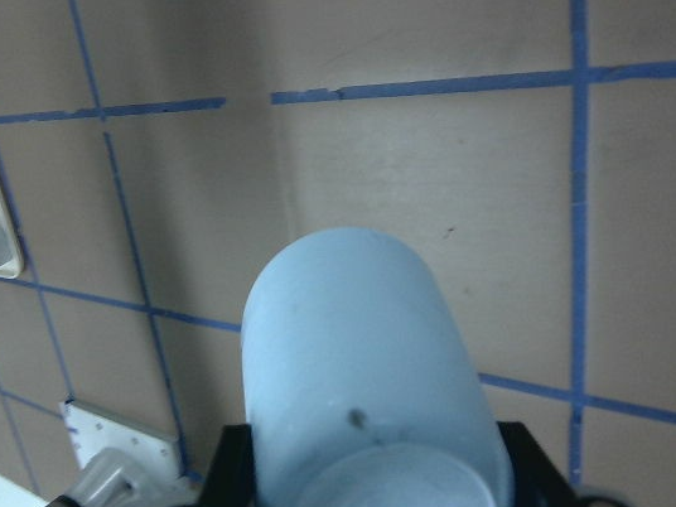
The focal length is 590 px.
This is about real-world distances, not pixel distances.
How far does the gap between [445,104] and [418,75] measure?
0.030 m

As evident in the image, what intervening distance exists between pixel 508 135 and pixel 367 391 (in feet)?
1.058

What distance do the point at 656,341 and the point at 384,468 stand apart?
0.352 m

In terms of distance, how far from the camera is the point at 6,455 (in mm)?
1144

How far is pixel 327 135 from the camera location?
1.596 ft

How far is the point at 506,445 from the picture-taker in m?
0.145

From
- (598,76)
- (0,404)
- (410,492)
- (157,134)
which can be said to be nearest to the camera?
(410,492)

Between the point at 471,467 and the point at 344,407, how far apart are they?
29 mm

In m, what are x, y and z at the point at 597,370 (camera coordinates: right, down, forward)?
(0.190, 0.085, 0.434)

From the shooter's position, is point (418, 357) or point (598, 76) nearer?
point (418, 357)

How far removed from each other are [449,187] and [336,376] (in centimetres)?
33.5

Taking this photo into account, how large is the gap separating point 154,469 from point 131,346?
193 millimetres

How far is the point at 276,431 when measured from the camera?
13.0cm

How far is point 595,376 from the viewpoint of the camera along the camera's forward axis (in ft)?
1.433

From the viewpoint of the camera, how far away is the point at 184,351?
70.1 centimetres

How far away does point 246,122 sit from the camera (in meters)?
0.526

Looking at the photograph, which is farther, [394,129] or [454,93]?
[394,129]

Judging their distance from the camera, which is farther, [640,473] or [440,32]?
[640,473]

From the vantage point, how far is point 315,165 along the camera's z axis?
50.4cm

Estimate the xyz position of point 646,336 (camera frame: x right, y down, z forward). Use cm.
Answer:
(21.2, 5.7, 40.7)

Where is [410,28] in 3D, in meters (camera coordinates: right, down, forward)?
(0.052, -0.161, 0.417)

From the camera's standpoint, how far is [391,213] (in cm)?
48.1

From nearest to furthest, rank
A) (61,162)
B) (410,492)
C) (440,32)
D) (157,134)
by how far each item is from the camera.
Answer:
(410,492)
(440,32)
(157,134)
(61,162)
